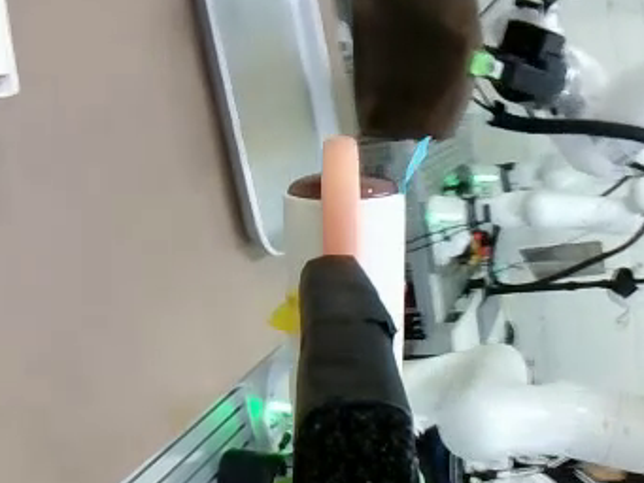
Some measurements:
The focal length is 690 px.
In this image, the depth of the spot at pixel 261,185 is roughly 0.81m.
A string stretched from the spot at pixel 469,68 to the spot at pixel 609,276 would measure 2.07m.
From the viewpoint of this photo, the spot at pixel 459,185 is 2.48m away.
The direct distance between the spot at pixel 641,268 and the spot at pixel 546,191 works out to 0.65m.
